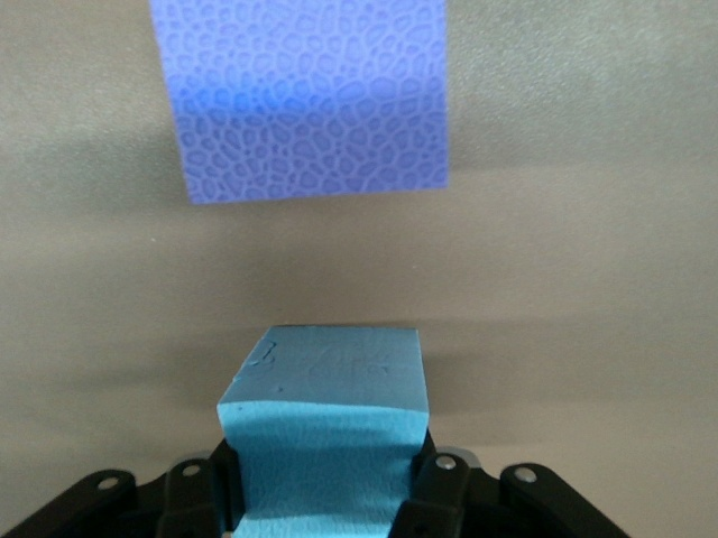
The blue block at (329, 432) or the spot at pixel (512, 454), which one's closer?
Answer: The blue block at (329, 432) is the nearer one.
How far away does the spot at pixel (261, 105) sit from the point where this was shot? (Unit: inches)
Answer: Maybe 3.6 in.
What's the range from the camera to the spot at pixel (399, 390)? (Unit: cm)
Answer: The spot at pixel (399, 390) sits about 12.7 cm away.
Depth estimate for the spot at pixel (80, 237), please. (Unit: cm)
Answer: About 16.5 cm.
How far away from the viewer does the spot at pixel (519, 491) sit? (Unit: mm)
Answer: Roughly 101 mm.
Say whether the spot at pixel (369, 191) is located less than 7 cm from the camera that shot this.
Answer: no
